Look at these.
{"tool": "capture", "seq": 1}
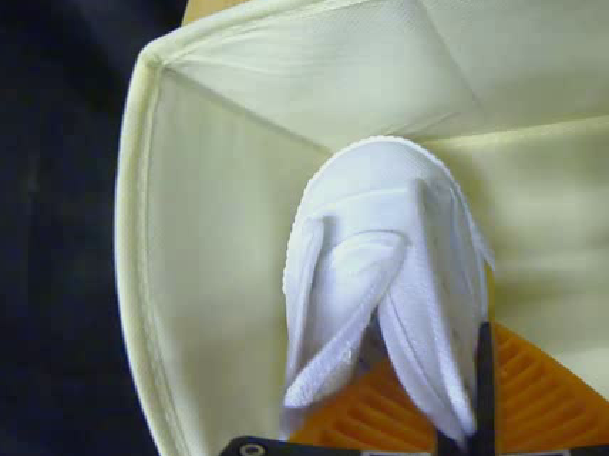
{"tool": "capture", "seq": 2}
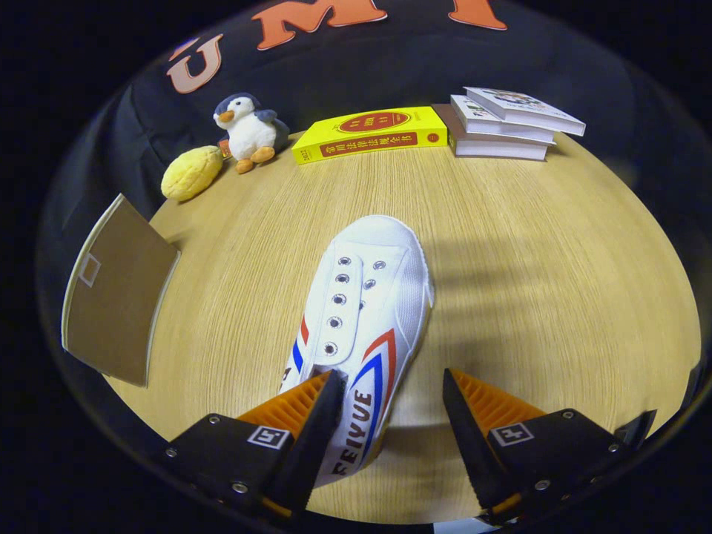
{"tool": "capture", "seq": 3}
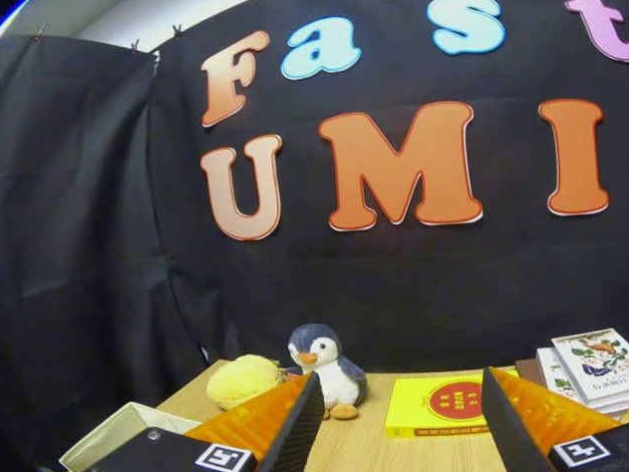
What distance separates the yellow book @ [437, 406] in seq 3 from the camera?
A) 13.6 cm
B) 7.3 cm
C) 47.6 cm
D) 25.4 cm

C

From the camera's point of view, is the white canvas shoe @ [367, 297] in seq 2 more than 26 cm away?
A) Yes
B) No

B

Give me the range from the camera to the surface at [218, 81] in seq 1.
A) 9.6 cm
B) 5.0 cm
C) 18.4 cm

C

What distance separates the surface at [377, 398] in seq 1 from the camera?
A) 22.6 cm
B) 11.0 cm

B

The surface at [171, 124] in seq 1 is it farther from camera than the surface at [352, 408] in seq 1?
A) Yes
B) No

A

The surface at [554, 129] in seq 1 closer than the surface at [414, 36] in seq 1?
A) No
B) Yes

A

